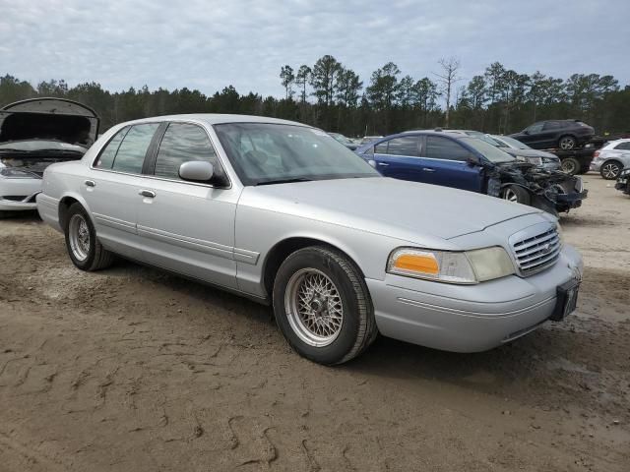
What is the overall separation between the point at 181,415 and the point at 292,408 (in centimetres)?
57

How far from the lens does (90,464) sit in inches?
89.0

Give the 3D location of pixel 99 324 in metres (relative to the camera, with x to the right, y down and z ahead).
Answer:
(-1.61, 0.66, 3.93)

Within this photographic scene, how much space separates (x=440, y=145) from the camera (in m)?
9.30

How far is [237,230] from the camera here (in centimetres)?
355

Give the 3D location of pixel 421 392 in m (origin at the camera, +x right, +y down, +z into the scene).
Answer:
(0.61, 0.90, 3.00)

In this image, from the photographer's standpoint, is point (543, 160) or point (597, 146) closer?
point (543, 160)

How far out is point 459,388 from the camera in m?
3.07

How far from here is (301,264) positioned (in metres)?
3.23

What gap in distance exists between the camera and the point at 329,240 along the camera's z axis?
3100mm

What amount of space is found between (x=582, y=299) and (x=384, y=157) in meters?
5.50

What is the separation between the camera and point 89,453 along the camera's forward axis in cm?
233

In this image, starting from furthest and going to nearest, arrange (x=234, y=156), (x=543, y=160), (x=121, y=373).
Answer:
(x=543, y=160), (x=234, y=156), (x=121, y=373)

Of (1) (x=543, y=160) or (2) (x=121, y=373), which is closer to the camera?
(2) (x=121, y=373)

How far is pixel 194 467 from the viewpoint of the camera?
2.26 meters

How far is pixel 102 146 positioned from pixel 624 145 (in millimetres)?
18415

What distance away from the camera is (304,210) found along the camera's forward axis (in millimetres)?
3252

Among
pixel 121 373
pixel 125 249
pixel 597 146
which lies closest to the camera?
pixel 121 373

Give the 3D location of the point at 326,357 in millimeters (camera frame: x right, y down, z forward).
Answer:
(70, 747, 3223)

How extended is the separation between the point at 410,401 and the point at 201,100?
7373 cm

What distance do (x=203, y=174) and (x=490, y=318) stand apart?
2.06m

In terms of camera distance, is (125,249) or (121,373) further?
(125,249)

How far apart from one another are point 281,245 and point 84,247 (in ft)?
9.60
